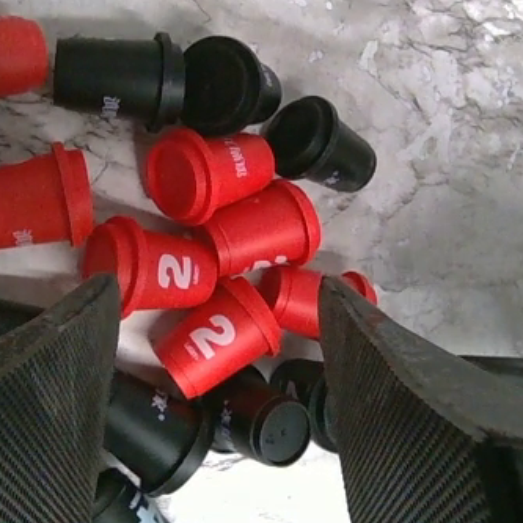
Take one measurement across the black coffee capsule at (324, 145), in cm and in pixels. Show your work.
Real span ≈ 3.1 cm
Edge pixels: (289, 178), (346, 126)
Apparent span = sqrt((346 - 289)^2 + (178 - 126)^2) = 77 px
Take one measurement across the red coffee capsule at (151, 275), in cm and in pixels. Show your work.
Real span ≈ 4.8 cm
Edge pixels: (85, 253), (210, 295)
Apparent span = sqrt((210 - 85)^2 + (295 - 253)^2) = 132 px
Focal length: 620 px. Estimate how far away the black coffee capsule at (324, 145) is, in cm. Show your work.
Distance from the camera = focal length * real span / apparent span = 620 * 3.1 / 77 = 25.0 cm
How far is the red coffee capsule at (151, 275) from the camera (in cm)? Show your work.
Distance from the camera = focal length * real span / apparent span = 620 * 4.8 / 132 = 22.5 cm
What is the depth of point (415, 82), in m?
0.313
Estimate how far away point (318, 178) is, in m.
0.255
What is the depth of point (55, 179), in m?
0.195
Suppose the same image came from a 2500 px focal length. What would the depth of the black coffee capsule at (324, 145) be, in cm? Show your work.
Distance from the camera = focal length * real span / apparent span = 2500 * 3.1 / 77 = 100.6 cm
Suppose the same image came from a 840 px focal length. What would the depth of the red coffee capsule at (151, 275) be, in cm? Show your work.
Distance from the camera = focal length * real span / apparent span = 840 * 4.8 / 132 = 30.5 cm
